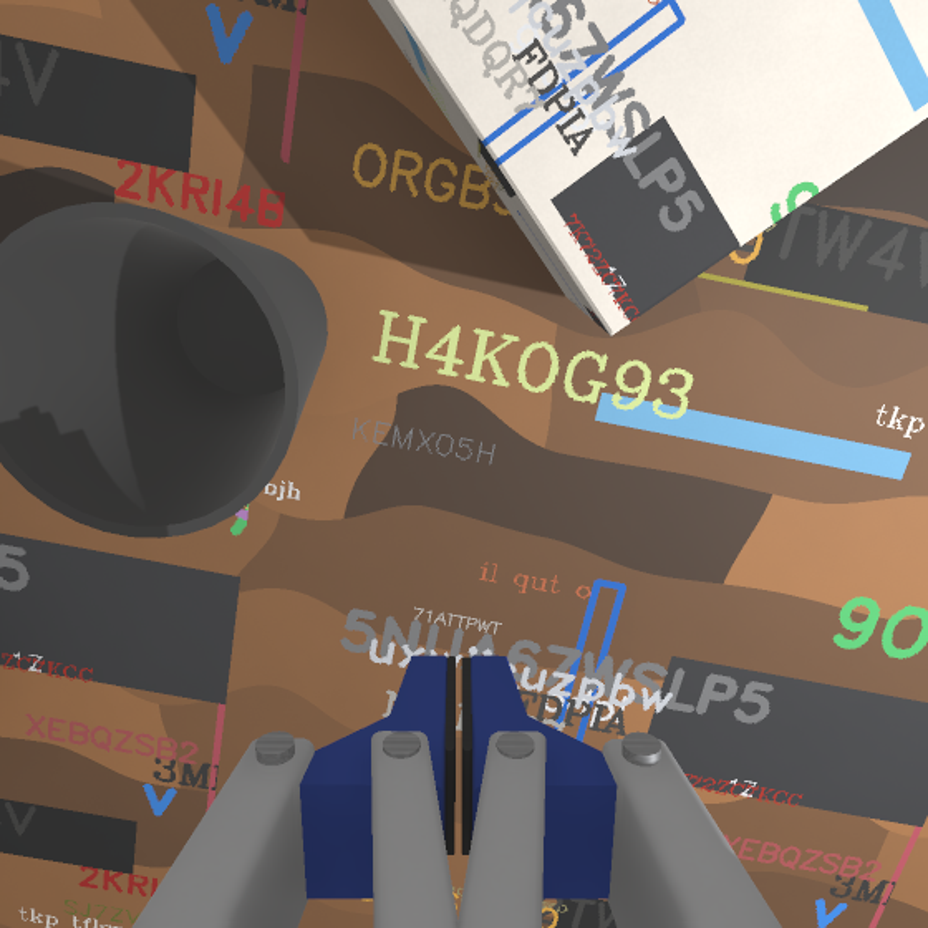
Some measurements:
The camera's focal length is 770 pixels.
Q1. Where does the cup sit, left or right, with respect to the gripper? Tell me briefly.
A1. Left, that's it.

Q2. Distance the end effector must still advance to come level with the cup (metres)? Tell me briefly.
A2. The cup is 0.135 m ahead.

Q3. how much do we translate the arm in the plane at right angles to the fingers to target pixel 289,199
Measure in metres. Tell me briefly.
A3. Go 0.055 m to the left and 0.083 m up.

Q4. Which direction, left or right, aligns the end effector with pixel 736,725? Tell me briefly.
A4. Right.

